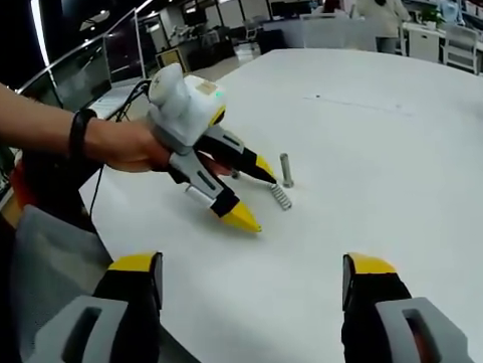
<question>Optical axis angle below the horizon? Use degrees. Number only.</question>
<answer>42</answer>
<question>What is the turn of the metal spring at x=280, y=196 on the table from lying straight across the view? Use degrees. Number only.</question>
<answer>68</answer>
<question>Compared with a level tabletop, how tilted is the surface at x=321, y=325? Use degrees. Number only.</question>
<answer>0</answer>
